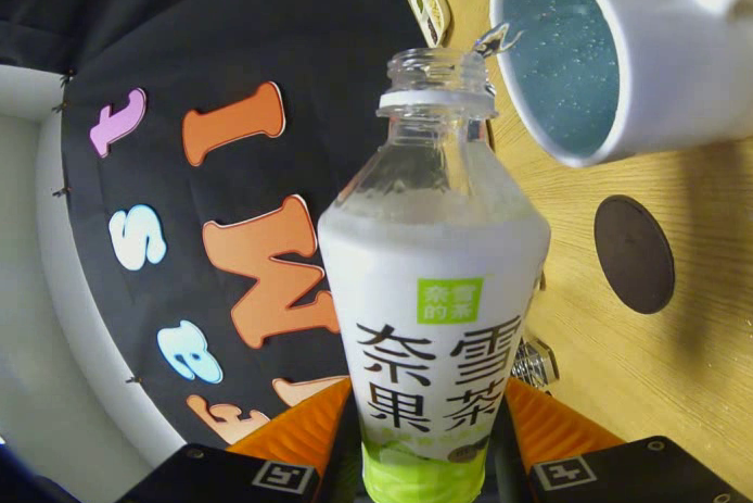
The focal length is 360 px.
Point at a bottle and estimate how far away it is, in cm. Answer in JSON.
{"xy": [433, 233], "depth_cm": 7.4}
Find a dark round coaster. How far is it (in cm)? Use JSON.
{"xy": [630, 241], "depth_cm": 28.4}
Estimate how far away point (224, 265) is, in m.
0.772
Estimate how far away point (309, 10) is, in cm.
73.9
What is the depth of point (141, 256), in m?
0.792
